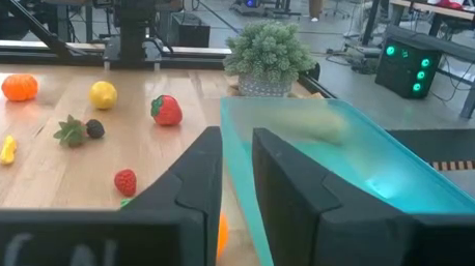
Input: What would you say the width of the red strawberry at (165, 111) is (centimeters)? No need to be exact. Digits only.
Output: 4
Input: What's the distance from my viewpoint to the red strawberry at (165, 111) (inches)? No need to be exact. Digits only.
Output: 19
